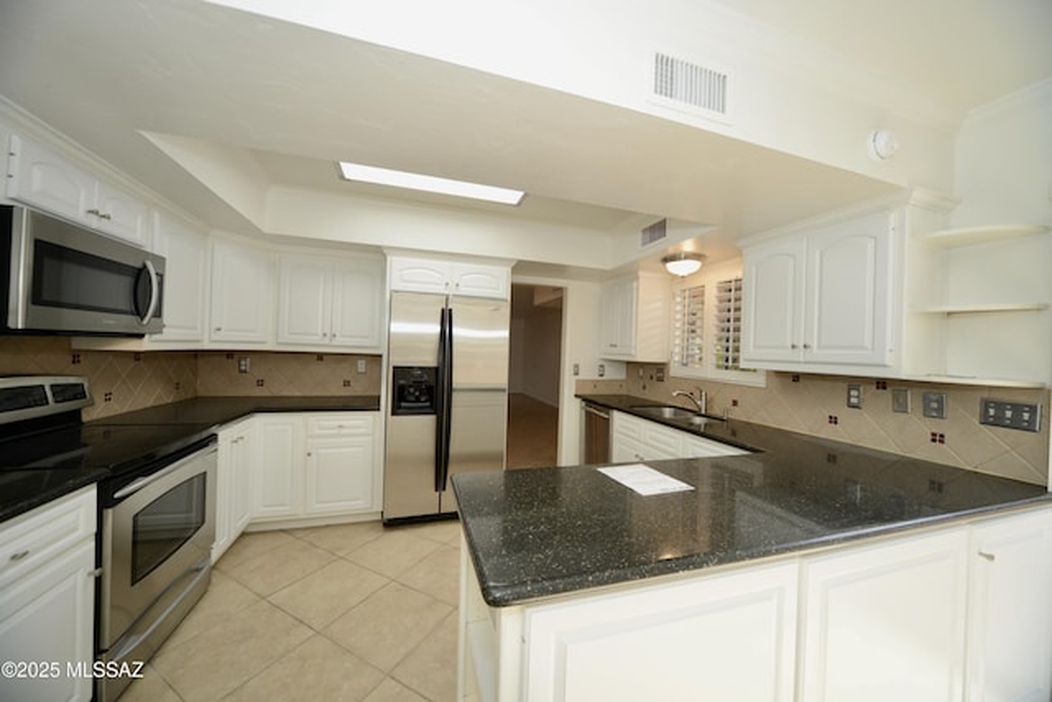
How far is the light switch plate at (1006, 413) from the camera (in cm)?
152.1
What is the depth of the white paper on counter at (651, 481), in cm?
136.1
